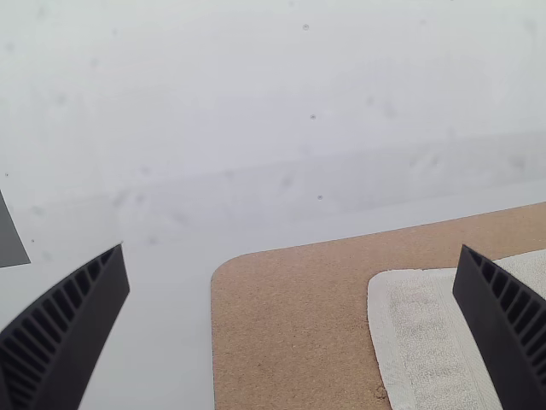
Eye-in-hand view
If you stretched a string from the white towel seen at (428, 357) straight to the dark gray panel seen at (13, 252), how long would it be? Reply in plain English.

That's roughly 80.7 cm.

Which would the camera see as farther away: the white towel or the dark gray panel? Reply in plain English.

It would be the dark gray panel.

